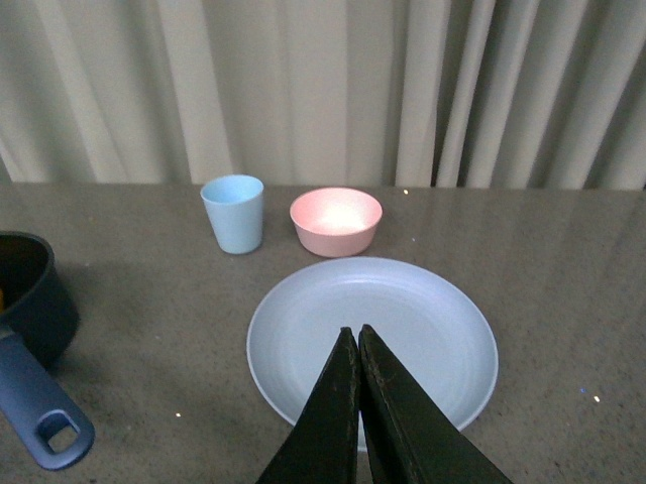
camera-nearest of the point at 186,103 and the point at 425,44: The point at 425,44
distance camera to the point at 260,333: 38 centimetres
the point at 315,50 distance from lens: 57 centimetres
